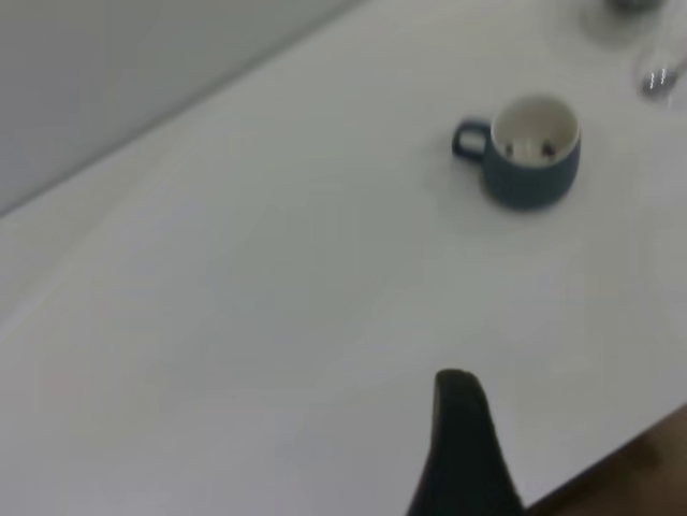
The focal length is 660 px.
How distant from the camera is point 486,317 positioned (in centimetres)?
63.9

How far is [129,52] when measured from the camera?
70.3cm

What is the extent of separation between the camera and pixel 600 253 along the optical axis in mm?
647

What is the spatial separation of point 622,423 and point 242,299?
38.1 centimetres

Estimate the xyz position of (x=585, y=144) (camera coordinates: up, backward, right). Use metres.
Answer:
(0.127, -0.695, 0.246)

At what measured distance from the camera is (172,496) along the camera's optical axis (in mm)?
618

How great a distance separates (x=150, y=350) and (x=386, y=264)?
259 millimetres

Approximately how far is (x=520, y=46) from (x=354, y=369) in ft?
1.358

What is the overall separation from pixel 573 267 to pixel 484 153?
14.2 centimetres

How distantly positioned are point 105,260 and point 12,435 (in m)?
0.200

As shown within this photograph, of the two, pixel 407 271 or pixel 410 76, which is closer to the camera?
pixel 407 271

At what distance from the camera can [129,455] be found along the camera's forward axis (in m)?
0.641

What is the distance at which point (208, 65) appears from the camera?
2.553ft

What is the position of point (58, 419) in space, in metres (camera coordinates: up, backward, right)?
(-0.155, -0.666, -0.293)

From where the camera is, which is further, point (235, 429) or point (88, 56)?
point (88, 56)

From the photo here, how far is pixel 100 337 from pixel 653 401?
543mm

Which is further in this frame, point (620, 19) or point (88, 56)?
point (620, 19)

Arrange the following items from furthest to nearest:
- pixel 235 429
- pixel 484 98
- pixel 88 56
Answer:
1. pixel 484 98
2. pixel 88 56
3. pixel 235 429

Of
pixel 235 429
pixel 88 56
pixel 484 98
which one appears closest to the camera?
pixel 235 429

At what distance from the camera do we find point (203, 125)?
783 millimetres

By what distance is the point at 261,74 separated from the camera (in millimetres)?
798

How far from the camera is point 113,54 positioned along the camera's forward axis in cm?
69.5

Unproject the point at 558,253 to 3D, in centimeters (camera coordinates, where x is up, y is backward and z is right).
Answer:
(1.3, -65.3, 20.5)
